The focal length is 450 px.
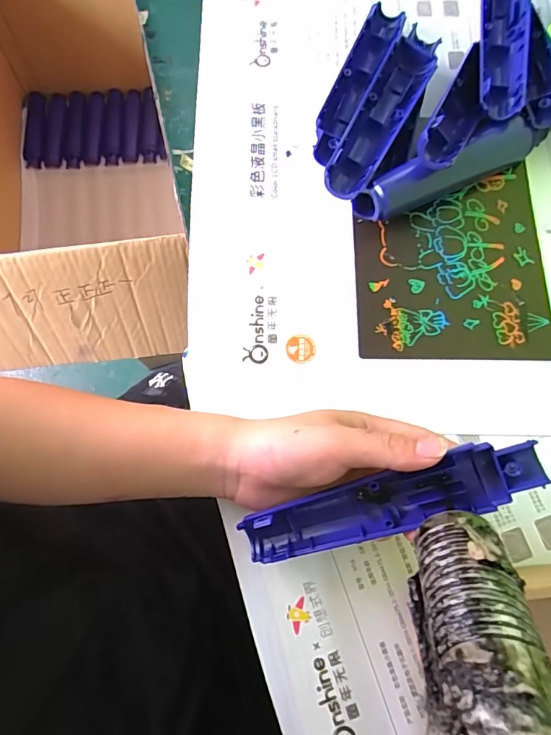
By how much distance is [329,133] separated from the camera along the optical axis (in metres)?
0.37

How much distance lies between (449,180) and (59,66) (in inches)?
33.87

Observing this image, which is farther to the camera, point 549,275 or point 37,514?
point 549,275

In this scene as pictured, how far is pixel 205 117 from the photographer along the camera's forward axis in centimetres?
38.6

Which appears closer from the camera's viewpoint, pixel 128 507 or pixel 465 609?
pixel 465 609

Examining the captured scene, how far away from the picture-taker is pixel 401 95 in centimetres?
37.9

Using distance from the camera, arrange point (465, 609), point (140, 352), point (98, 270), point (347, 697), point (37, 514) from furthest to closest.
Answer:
point (140, 352) > point (98, 270) > point (37, 514) > point (347, 697) > point (465, 609)

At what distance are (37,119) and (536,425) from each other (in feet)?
3.29

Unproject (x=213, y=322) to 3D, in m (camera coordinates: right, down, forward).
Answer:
(-0.046, -0.034, 0.334)

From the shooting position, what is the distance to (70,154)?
86.9 cm

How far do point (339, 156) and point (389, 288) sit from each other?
4.16 inches

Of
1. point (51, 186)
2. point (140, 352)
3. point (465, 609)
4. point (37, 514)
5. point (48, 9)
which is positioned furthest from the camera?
point (51, 186)

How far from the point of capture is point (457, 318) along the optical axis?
1.152 ft

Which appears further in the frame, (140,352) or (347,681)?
(140,352)

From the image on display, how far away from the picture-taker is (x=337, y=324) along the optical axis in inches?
13.45

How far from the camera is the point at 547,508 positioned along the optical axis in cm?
31.9

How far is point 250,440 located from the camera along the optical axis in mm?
264

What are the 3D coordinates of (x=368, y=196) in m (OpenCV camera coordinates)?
(0.071, -0.131, 0.350)

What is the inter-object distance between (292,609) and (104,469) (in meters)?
0.15

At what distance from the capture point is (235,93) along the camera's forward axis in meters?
0.40

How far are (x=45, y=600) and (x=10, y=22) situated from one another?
3.149 feet

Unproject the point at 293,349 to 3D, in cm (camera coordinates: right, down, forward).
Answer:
(1.3, -1.3, 33.5)
